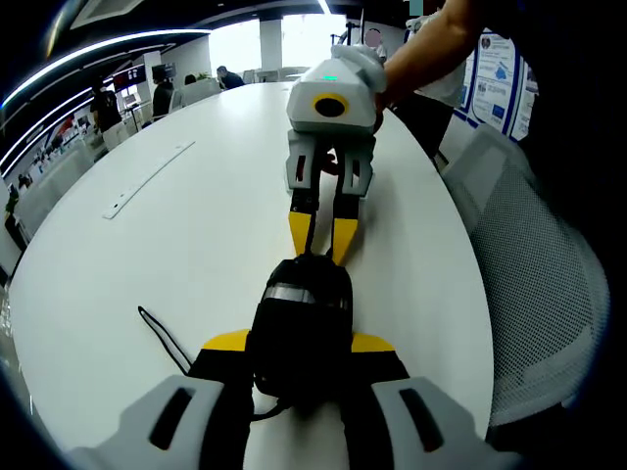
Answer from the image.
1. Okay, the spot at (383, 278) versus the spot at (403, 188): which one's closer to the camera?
spot at (383, 278)
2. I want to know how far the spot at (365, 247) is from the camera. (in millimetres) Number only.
216
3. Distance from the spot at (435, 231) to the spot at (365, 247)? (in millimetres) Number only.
109
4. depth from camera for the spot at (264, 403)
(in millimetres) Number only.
114
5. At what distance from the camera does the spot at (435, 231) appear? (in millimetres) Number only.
235
